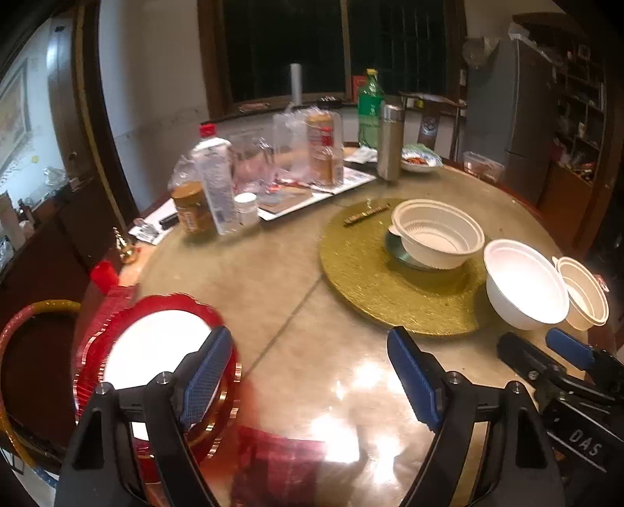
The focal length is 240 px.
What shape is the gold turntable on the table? The gold turntable is round.
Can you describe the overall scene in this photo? A robot gripper reaches over a large, shiny dining table in a home. The table holds pale bowls near a gold turntable, a red tray-like item with a white center, and a cluster of bottles and jars toward the back. A dark window, a grey fridge and wooden shelves are visible behind it.
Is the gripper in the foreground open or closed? The gripper is open, with a wide gap between its blue-padded fingers.
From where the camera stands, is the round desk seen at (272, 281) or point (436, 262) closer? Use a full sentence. Measured from the camera, the closer of the round desk seen at (272, 281) and point (436, 262) is point (436, 262).
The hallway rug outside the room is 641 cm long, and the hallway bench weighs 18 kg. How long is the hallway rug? The hallway rug is 641 cm long.
